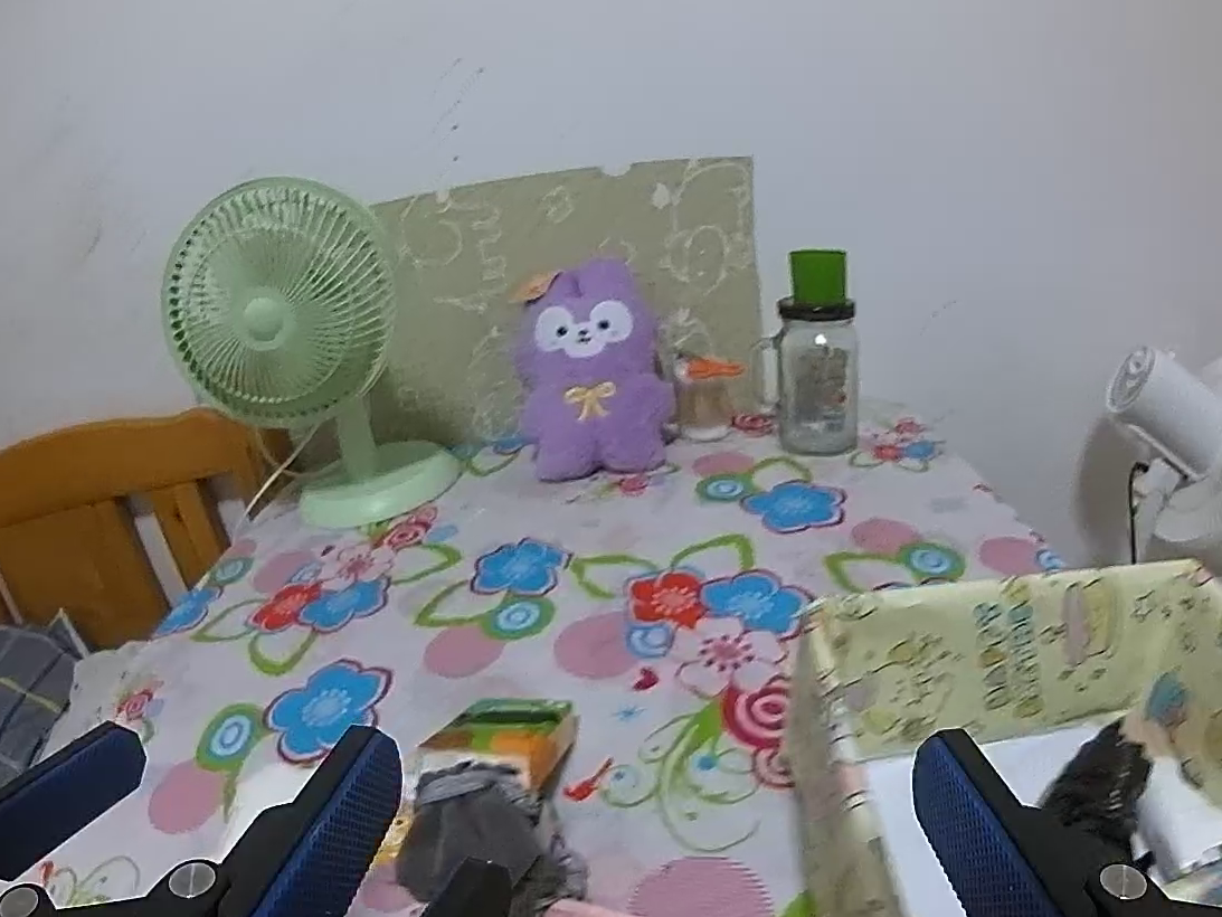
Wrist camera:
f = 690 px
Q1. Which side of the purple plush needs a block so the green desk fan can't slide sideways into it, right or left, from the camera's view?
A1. Left.

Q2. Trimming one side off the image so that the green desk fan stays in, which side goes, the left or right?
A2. Right.

